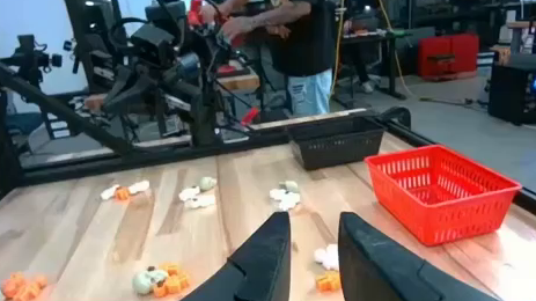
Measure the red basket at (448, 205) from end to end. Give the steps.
True span: about 16.3 cm
Edge pixels: (366, 161), (498, 227)
Apparent span = sqrt((498 - 366)^2 + (227 - 161)^2) = 148 px
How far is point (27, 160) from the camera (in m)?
0.80
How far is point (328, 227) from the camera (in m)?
0.45
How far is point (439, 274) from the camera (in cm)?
7.0
